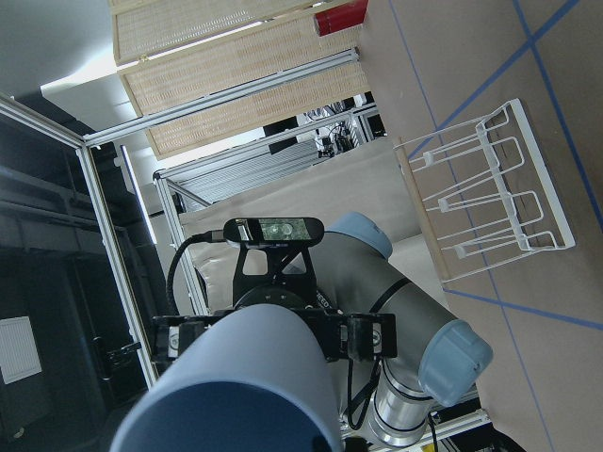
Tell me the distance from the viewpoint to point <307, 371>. I'd estimate 6.0 in.
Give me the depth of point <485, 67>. 27.0 in or so.
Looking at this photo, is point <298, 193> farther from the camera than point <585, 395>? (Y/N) Y
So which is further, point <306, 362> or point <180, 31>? Point <180, 31> is further away.
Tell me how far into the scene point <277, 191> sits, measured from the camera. It's about 77.8 in away.
